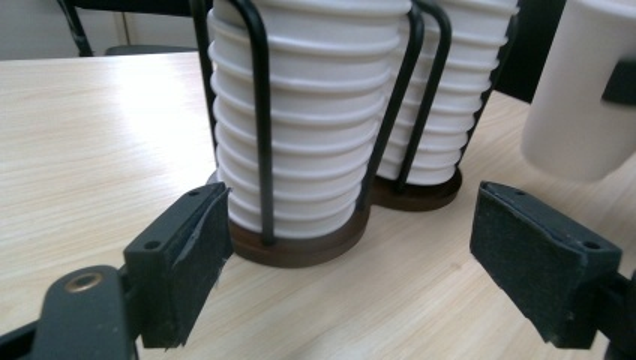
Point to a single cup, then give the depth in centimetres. x=576, y=96, 20.7 centimetres
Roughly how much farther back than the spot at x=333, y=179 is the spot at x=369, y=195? 4.7 centimetres
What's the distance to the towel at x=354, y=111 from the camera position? I can't tell, because I don't see any towel.
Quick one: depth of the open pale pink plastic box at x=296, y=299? The camera can't see the open pale pink plastic box from here.
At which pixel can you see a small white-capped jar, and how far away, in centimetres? This image doesn't seem to have a small white-capped jar in it.
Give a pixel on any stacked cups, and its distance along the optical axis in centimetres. x=315, y=141, 14.5 centimetres
